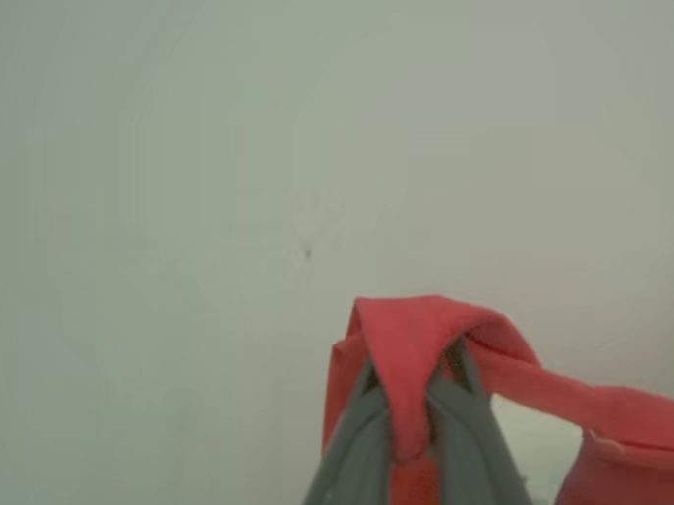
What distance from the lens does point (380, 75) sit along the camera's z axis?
29.8 centimetres

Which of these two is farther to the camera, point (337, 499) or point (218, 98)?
point (218, 98)

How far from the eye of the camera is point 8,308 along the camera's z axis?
0.282 m

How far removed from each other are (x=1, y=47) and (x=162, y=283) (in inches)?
5.42

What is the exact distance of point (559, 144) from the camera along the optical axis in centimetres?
32.8

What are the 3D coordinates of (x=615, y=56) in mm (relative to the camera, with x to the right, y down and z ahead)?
(212, -151, 348)

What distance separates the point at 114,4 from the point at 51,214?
0.375ft

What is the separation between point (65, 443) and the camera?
30.1 centimetres

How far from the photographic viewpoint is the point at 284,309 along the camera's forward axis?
31.1 cm

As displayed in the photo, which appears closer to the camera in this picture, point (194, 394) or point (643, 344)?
point (194, 394)

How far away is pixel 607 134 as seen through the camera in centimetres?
33.4

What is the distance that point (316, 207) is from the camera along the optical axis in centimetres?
30.3

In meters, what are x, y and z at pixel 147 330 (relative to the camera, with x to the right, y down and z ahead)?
(-0.113, 0.048, 0.298)

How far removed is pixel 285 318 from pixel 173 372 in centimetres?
7.7

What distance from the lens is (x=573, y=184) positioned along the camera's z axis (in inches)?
13.19

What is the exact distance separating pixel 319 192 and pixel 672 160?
284 millimetres

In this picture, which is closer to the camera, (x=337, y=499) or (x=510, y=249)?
(x=337, y=499)

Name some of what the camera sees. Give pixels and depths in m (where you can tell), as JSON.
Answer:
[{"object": "pale wall", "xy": [174, 182], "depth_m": 0.286}, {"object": "garment", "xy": [661, 446]}]
